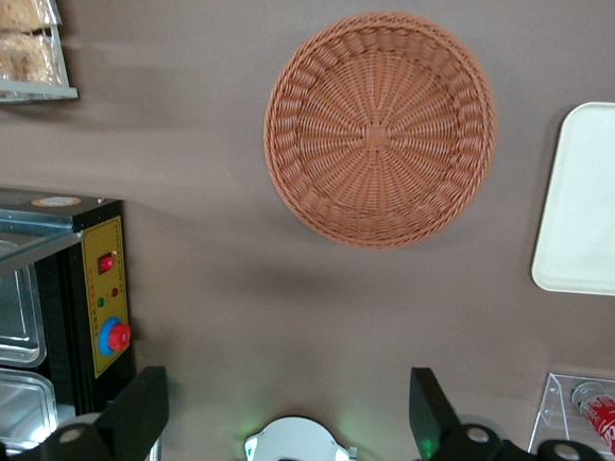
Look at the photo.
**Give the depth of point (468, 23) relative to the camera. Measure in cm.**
Estimated at 52.3 centimetres.

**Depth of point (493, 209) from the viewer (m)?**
Approximately 0.580 metres.

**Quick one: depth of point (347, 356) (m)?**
0.674 metres.

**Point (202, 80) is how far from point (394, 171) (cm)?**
Around 29.9 centimetres, point to point.

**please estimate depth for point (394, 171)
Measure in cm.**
Estimated at 57.1 centimetres.

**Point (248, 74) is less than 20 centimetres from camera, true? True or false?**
false

